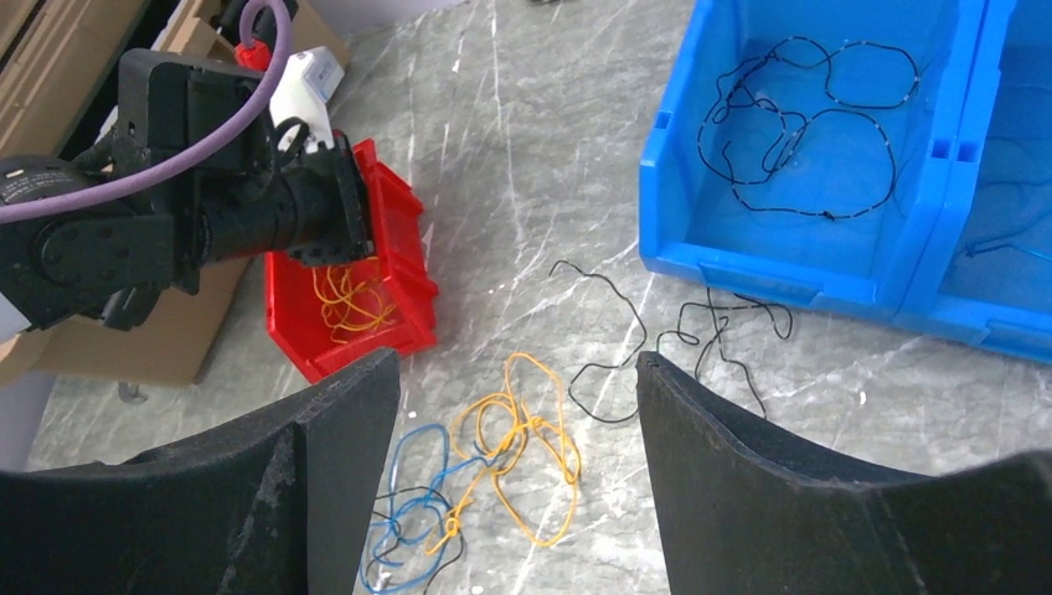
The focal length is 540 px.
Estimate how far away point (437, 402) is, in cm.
44.4
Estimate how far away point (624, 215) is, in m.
0.44
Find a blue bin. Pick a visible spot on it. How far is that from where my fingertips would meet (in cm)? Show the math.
Where the fingertips would meet: at (514, 362), depth ≈ 14.9 cm
Blue bin: at (841, 284), depth ≈ 30.9 cm
Ahead = object depth - fingertip depth = 30.9 - 14.9 = 16.0 cm
Right of the fingertips ≈ 18.3 cm
Down from the fingertips ≈ -2.5 cm
Distance = sqrt(ahead^2 + right^2 + down^2) = sqrt(16.0^2 + 18.3^2 + (-2.5)^2) = 24.4 cm
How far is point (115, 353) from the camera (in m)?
0.47
